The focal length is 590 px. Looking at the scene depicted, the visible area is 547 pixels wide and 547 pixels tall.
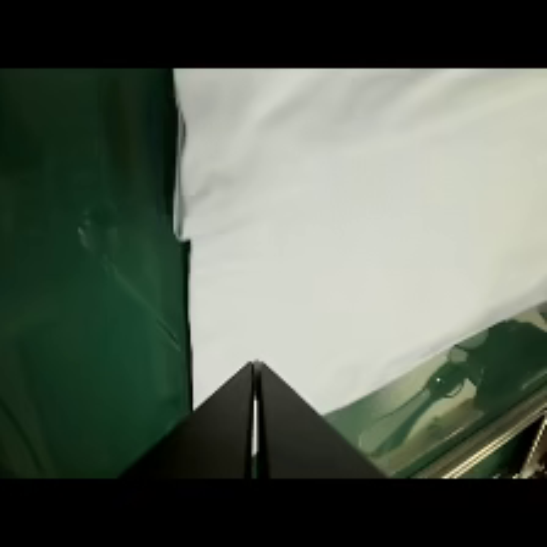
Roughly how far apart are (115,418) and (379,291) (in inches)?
6.36

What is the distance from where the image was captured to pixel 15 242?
0.654 feet

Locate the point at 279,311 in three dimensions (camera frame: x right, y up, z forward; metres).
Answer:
(0.012, -0.014, 0.295)

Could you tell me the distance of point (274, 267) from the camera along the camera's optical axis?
0.276 meters

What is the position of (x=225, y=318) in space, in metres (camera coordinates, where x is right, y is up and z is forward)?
(-0.014, -0.017, 0.276)

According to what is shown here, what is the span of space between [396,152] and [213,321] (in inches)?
4.73

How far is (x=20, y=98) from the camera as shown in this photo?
6.98 inches

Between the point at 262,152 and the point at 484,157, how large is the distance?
15.7 centimetres

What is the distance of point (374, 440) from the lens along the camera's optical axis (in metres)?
0.431

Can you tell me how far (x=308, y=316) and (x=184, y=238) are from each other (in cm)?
9.9

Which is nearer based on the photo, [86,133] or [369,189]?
[86,133]

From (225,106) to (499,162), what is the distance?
19.8 cm

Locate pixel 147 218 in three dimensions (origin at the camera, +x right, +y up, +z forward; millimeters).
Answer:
(-41, 25, 223)

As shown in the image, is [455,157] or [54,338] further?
[455,157]

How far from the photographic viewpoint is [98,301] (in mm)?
230

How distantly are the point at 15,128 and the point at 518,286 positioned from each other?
376mm

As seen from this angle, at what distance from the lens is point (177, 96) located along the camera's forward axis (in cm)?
20.2

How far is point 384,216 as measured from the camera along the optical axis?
0.998ft

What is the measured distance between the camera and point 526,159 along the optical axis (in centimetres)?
35.6

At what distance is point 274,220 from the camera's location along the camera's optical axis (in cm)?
26.1
